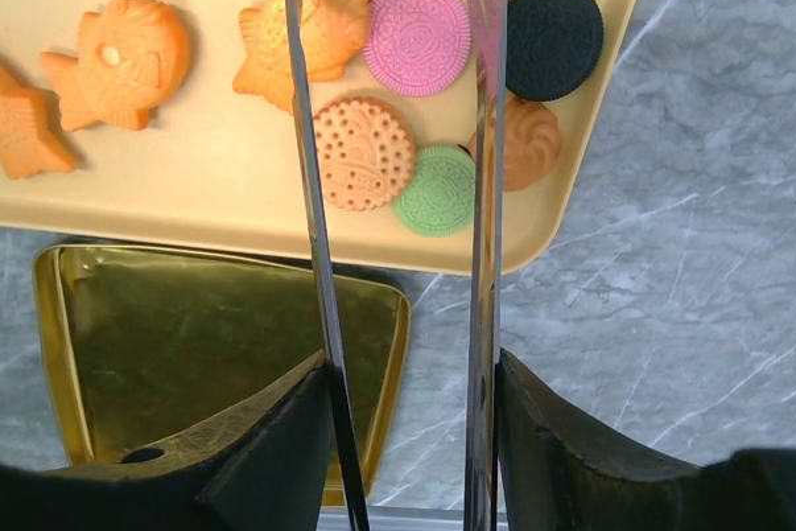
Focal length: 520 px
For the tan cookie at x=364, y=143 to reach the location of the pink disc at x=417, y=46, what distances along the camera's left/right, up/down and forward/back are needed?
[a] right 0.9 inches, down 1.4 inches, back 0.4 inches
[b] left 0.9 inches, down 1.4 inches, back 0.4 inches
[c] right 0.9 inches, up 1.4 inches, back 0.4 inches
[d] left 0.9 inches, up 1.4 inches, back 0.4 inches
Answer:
c
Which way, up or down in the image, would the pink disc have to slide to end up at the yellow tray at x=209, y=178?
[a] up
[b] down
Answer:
b
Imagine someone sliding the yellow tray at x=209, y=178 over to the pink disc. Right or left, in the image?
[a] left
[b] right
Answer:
b
